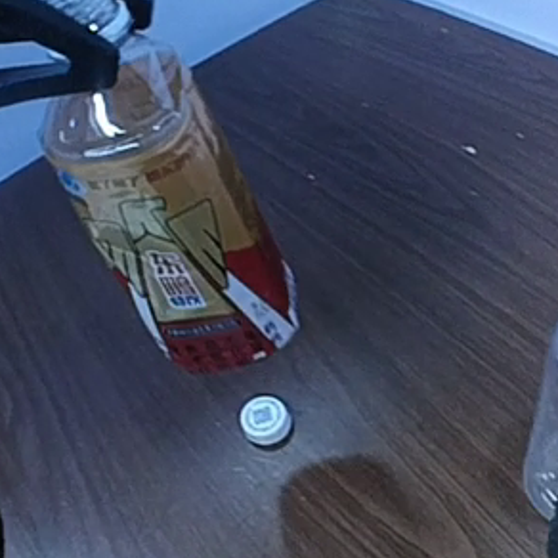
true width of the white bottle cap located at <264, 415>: 3.3cm
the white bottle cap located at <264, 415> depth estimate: 39.2cm
